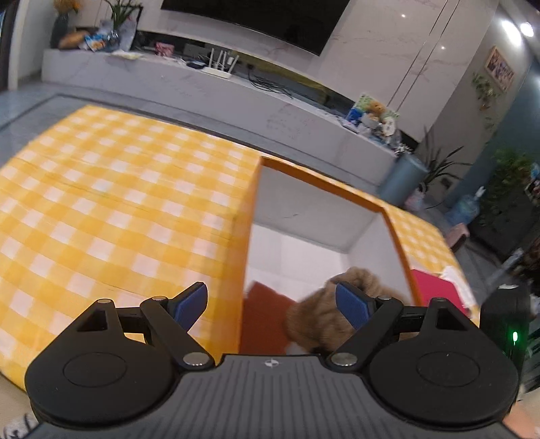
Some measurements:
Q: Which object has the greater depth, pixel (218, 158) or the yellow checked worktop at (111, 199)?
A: Pixel (218, 158)
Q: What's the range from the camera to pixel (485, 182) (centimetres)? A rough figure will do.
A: 207 centimetres
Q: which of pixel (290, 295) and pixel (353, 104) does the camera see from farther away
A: Pixel (353, 104)
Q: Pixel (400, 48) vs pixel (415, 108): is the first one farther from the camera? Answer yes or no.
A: No
